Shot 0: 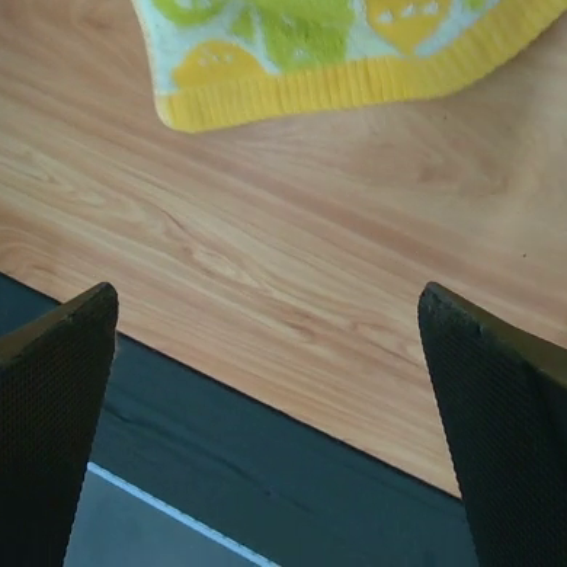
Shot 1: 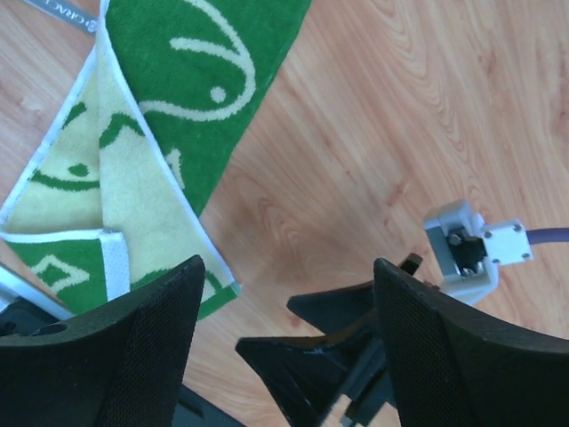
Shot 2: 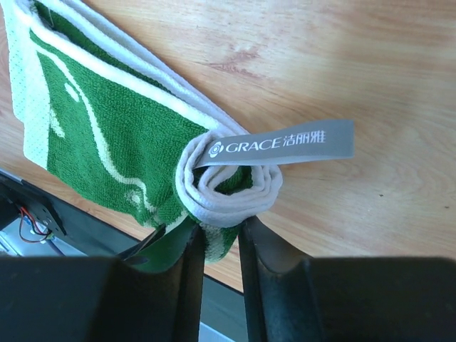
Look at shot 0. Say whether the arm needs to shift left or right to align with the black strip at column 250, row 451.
Left.

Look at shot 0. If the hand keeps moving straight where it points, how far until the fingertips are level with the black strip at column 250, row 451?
Approximately 2.7 cm.

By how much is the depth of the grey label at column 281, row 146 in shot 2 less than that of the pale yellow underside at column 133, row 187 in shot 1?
15.3 cm.

